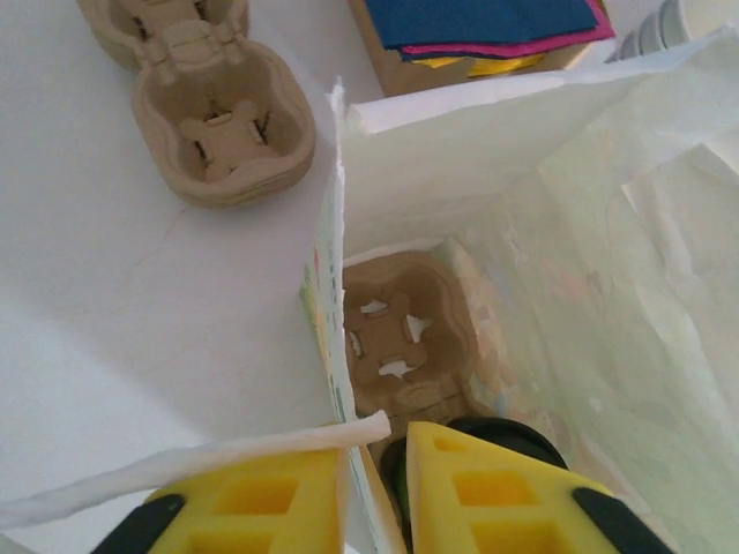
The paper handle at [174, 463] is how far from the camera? 64 mm.
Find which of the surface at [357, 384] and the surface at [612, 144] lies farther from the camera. The surface at [357, 384].
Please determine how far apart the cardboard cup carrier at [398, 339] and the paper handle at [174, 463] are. 292 mm.
